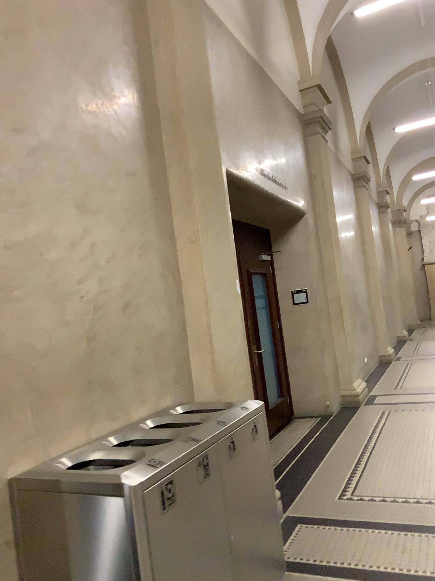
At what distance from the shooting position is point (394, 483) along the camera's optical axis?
3.77m

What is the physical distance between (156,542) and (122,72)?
251cm

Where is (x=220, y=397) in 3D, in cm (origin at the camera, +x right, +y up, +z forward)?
(1, -69, 310)

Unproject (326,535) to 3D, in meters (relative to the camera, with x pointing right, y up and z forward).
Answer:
(0.69, -1.57, 3.07)

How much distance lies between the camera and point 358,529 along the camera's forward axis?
3121 millimetres

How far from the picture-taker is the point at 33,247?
81.5 inches

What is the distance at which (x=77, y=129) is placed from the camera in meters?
2.43

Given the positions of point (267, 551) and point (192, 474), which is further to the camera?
point (267, 551)

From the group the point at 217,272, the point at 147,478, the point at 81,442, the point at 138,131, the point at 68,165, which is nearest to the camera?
the point at 147,478

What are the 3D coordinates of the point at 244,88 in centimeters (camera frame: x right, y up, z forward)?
(26, 201, 486)

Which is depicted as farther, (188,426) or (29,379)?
(188,426)

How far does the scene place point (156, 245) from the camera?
9.75 ft

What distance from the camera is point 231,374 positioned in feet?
10.5

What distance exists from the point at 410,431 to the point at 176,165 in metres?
3.70

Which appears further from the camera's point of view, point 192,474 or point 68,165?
point 68,165

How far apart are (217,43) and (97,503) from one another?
4.15 metres

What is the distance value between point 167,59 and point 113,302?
5.84 feet

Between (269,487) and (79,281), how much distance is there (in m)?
1.42

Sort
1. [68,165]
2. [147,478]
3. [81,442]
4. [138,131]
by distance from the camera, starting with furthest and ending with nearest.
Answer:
1. [138,131]
2. [68,165]
3. [81,442]
4. [147,478]

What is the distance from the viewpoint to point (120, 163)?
2740 millimetres

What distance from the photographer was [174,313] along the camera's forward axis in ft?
10.0

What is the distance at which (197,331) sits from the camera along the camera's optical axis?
3.13 metres

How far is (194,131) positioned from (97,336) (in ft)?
5.25
